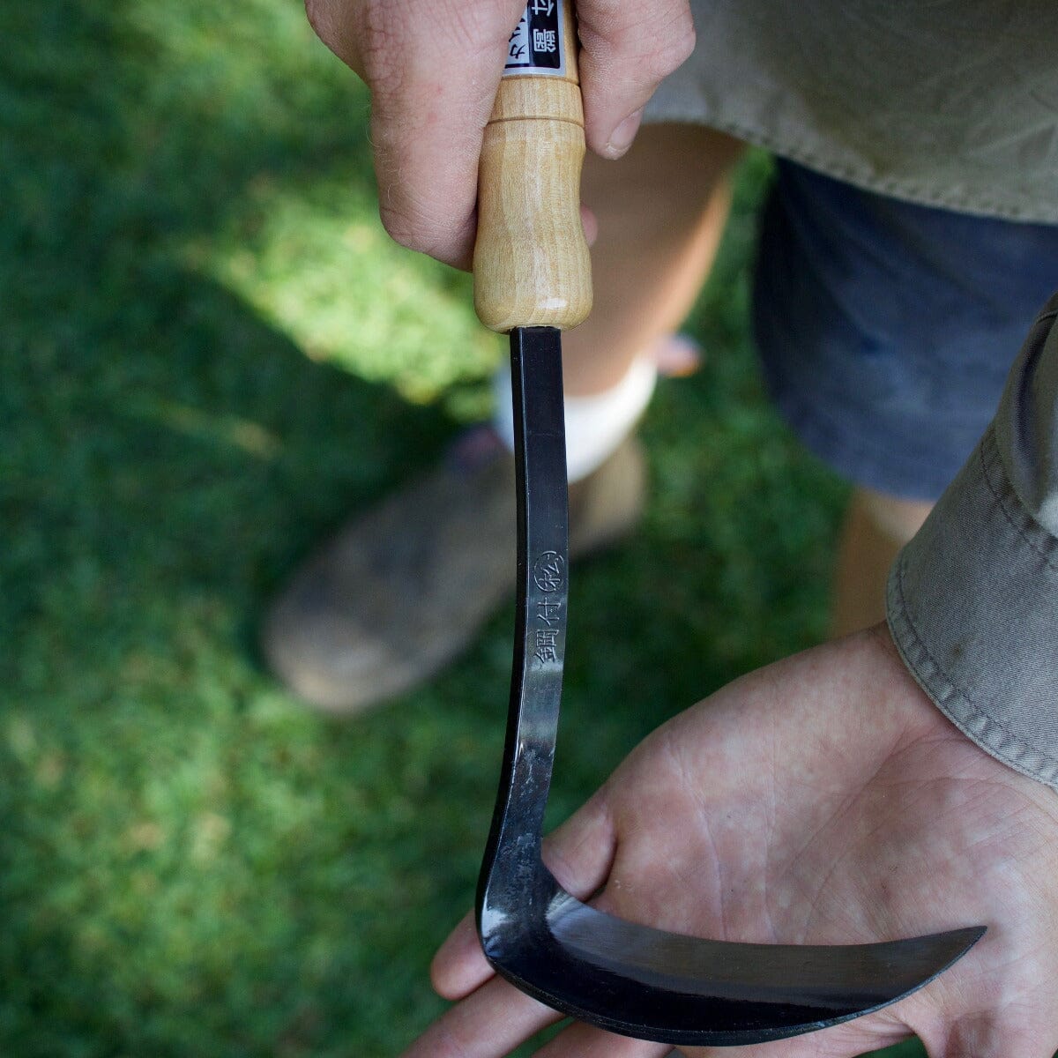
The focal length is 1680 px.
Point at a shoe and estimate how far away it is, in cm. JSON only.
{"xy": [427, 572], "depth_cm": 105.7}
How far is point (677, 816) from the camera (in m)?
0.705
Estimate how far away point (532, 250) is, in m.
0.615
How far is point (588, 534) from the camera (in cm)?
110.1
